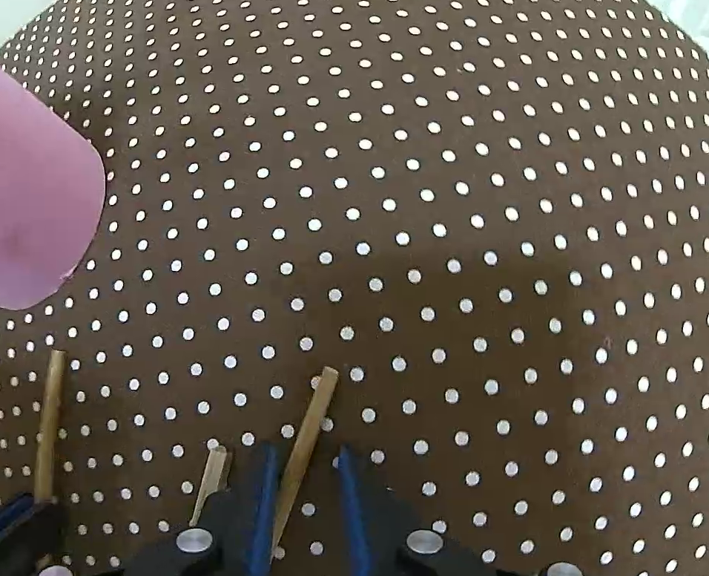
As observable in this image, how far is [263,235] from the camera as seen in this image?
13.3 centimetres

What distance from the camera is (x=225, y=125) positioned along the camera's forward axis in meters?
0.146

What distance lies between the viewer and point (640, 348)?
11.3 centimetres

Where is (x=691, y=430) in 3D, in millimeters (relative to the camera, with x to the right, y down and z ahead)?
(103, 38, 104)

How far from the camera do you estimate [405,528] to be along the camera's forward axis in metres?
0.081

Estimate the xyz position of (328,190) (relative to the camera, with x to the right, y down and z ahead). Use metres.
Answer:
(-0.007, -0.029, 0.135)

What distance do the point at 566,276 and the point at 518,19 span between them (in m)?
0.108

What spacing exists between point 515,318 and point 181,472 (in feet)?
0.338

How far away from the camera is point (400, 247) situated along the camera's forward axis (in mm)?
128

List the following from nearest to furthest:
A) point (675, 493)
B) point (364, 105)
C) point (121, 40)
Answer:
point (675, 493), point (364, 105), point (121, 40)

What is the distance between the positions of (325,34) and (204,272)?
0.102m

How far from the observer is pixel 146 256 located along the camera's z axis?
0.135 metres

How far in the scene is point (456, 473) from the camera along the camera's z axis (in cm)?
10.9

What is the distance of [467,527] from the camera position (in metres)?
0.104

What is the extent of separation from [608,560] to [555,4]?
20.4cm

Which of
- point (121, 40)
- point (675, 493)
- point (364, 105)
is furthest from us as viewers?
point (121, 40)

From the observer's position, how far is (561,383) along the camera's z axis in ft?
0.370

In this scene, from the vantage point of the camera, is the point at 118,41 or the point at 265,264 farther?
the point at 118,41

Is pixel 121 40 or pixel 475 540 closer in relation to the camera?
pixel 475 540

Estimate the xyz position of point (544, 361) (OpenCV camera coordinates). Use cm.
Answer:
(5.2, 1.9, 11.5)

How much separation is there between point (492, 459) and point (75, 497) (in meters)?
0.130

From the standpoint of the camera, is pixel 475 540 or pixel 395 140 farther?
pixel 395 140

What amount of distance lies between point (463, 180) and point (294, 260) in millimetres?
56
